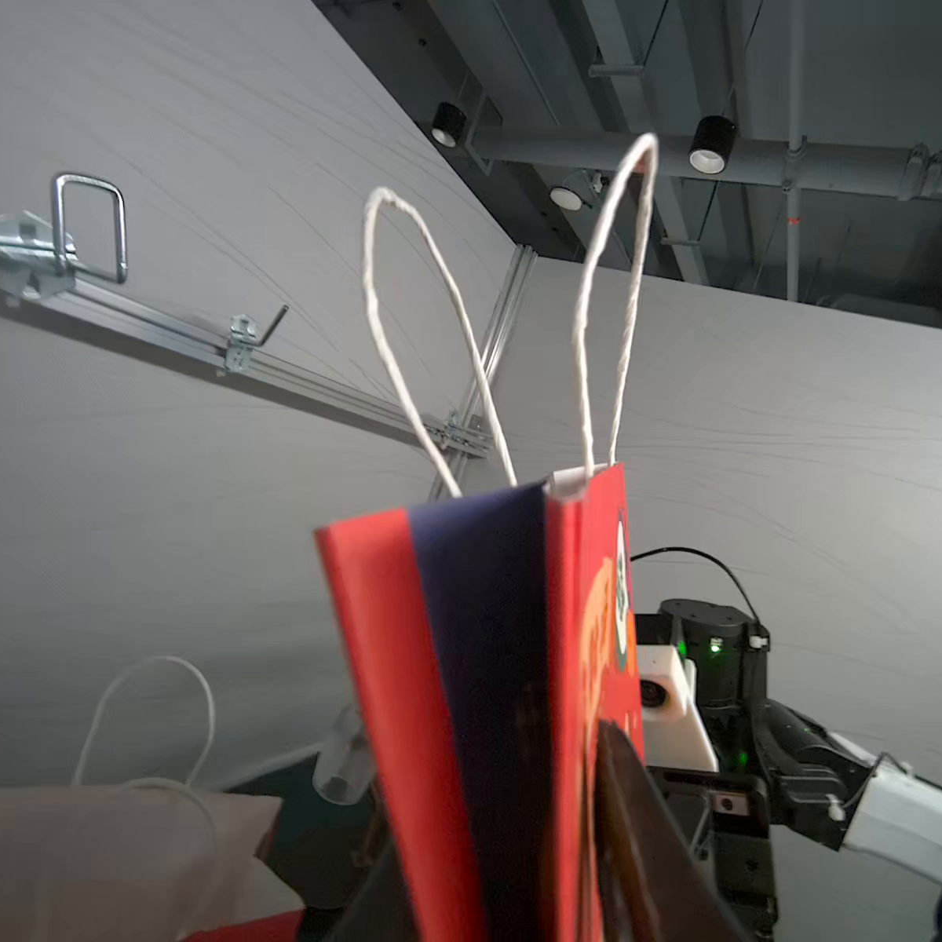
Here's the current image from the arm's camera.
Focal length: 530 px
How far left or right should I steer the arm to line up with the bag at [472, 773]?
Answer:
left by 0.3 in
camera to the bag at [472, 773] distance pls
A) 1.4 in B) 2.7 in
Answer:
B) 2.7 in
